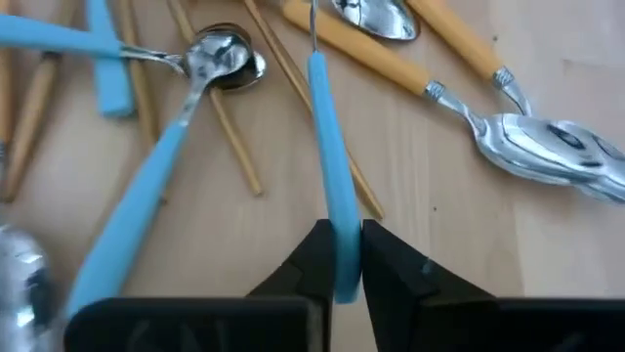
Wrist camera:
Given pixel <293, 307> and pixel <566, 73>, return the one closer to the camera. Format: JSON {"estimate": "pixel <293, 307>"}
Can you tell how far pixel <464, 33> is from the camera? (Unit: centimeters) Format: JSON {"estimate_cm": 18.9}
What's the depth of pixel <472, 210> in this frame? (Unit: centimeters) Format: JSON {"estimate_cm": 16.0}
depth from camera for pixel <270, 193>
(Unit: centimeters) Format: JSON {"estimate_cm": 14.9}
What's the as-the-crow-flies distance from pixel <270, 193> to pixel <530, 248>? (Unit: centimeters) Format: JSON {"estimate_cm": 13.2}
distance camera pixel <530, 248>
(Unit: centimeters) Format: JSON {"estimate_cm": 15.7}
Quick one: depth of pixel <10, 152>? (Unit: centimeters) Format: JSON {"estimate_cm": 13.7}
